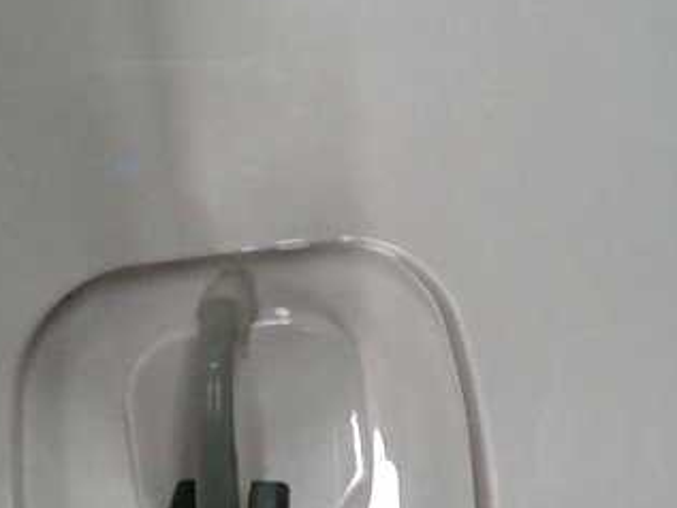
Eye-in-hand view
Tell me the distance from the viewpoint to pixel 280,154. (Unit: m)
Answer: 0.16 meters.
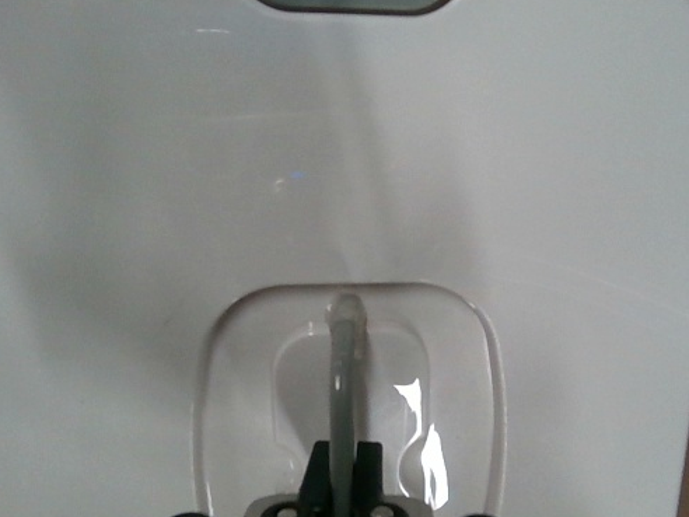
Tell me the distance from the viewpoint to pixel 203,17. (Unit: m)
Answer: 0.14 meters.
